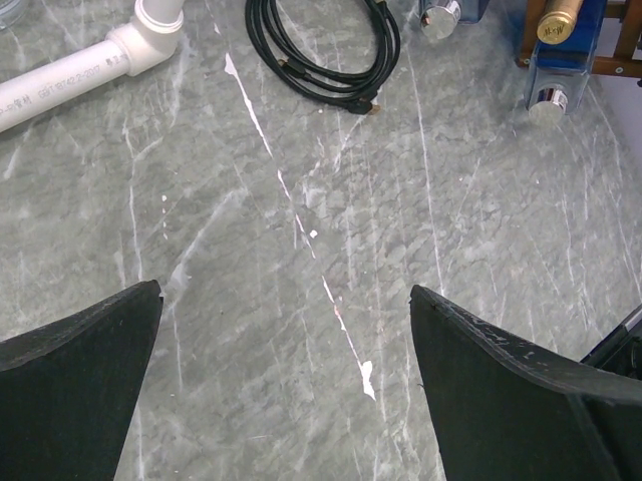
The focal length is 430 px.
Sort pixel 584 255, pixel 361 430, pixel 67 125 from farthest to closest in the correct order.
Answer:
pixel 584 255 > pixel 361 430 > pixel 67 125

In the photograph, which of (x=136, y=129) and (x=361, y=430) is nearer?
(x=136, y=129)

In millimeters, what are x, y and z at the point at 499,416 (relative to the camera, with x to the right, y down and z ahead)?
(34, 33, 83)

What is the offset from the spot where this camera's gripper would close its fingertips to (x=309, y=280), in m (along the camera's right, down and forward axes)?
(0.003, 0.015, 0.220)

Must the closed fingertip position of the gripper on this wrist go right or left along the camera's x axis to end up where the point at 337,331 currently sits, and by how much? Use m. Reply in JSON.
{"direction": "right", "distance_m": 0.026}

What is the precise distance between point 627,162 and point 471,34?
13.08 inches

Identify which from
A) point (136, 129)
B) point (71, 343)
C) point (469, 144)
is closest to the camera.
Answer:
point (71, 343)

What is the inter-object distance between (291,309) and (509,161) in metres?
0.345

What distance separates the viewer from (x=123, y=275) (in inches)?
11.76

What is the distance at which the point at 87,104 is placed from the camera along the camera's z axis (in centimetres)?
31.1

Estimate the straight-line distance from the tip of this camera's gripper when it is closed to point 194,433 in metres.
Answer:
0.205

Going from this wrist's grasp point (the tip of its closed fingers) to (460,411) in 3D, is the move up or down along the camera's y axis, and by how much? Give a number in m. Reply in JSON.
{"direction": "down", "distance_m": 0.022}

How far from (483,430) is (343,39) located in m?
0.436

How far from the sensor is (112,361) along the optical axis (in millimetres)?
110

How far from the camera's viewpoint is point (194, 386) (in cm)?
30.5

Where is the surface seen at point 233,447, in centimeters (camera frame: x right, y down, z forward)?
(-6.4, 15.0, 30.9)

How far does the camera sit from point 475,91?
534 millimetres

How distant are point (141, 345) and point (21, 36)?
0.294m

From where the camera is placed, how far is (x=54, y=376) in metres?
0.083

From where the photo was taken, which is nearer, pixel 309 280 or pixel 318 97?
pixel 309 280

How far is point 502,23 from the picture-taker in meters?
0.595

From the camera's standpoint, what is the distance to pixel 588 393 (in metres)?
0.062

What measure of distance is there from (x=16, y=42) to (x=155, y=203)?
14.9cm

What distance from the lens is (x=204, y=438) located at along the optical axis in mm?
301

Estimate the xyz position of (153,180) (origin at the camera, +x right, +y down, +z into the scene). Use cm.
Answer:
(-12.7, -4.5, 32.3)

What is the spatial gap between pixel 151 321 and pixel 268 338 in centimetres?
20.7

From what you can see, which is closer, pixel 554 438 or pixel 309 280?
pixel 554 438
